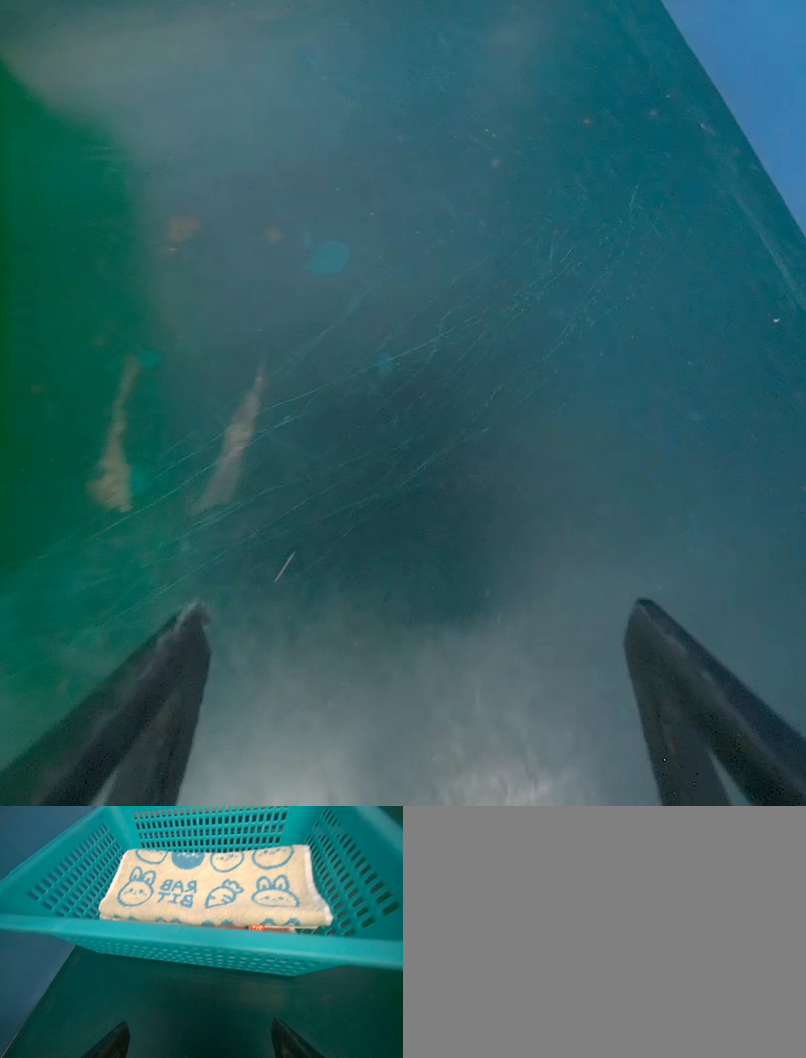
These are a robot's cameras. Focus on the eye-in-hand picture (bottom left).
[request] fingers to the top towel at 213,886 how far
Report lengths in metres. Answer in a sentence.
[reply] The gap between the jaw tips and the top towel at 213,886 is about 0.147 m.
